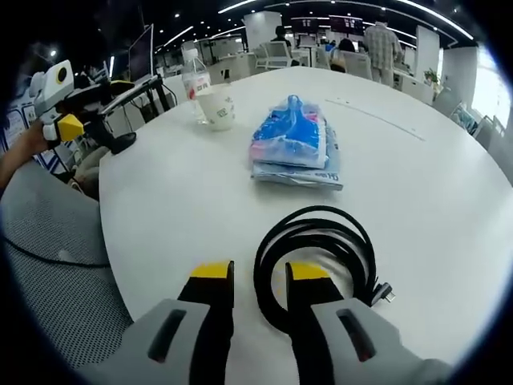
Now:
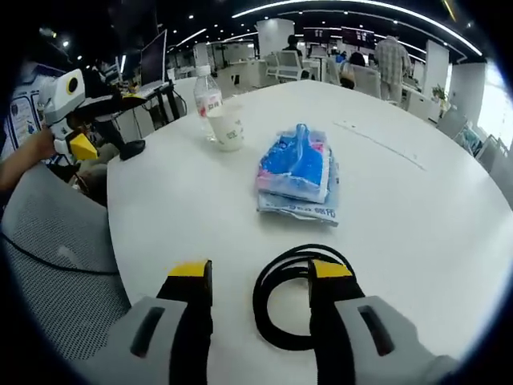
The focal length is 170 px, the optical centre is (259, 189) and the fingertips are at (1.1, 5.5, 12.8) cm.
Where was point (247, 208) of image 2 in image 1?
[242, 180]
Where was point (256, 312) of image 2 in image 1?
[257, 292]
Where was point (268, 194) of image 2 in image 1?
[264, 164]
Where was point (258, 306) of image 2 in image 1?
[260, 285]
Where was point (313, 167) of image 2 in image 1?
[308, 132]
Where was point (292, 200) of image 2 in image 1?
[290, 168]
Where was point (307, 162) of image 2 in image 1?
[302, 129]
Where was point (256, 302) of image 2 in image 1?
[257, 280]
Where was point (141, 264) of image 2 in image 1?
[133, 253]
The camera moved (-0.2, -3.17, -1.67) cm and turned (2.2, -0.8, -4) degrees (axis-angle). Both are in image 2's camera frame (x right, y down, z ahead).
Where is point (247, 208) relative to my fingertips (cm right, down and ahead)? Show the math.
Same point in image 1: (242, 180)
Lens distortion: small
With the camera's turn undone = (242, 180) rotated by (-2.2, 0.8, 4) degrees = (245, 185)
Parallax in y = 185 - 208 = -23 px
Pixels from centre = 185 - 189 = -4 px
Depth = (focal length * move down - pixels from centre * move ahead) / parallax = (170 * (-3.17) - (-4) * (-1.67)) / (-23) = (-538.9 - 6.68) / (-23) = -545.58 / (-23) = 23.7 cm
Right of the camera = (x - centre x) * depth / focal length = (247 - 259) * 23.7 / 170 = -1.7 cm
Down from the camera = (y - centre y) * depth / focal length = (208 - 189) * 23.7 / 170 = 2.6 cm
Offset = (right, down, depth) - fingertips = (-1.7, 2.6, 23.7) - (1.1, 5.5, 12.8) = (-2.8, -2.9, 10.9) cm
Would the fingertips close on that exact spot? no
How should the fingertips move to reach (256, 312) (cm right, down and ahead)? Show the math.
Same point in image 1: (257, 292)
Lens distortion: too large to triangulate
Estimated depth ~ 13.3 cm
Right of the camera ~ -0.4 cm
Down from the camera ~ 11.9 cm
Offset = (right, down, depth) - fingertips = (-0.4, 11.9, 13.3) - (1.1, 5.5, 12.8) = (-1.5, 6.4, 0.5) cm
Would the fingertips close on that exact spot? no
